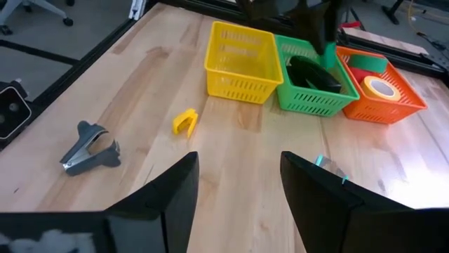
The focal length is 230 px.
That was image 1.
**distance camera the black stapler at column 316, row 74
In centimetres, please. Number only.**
37.4

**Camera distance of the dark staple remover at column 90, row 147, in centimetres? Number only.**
25.3

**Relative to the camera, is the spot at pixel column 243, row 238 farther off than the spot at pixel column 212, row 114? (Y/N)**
N.

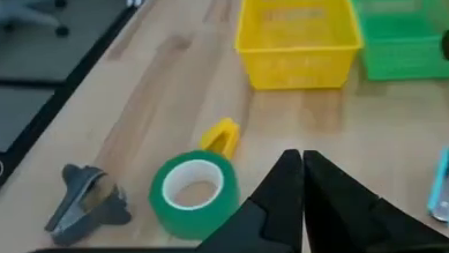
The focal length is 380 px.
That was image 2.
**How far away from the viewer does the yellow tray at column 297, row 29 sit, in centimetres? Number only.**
43.2

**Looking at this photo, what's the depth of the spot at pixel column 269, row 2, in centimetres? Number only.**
43.4

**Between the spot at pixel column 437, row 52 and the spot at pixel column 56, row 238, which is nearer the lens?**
spot at pixel column 56, row 238

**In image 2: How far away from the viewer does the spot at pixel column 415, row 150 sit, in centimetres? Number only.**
29.0

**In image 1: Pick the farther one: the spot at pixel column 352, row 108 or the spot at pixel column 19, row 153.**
spot at pixel column 352, row 108

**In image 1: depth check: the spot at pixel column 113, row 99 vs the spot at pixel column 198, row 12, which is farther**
spot at pixel column 198, row 12

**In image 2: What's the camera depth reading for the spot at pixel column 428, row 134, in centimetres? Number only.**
29.9

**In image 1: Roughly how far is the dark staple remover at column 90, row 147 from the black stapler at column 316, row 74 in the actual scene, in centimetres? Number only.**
34.2

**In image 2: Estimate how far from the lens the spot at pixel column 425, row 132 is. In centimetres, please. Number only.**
30.1

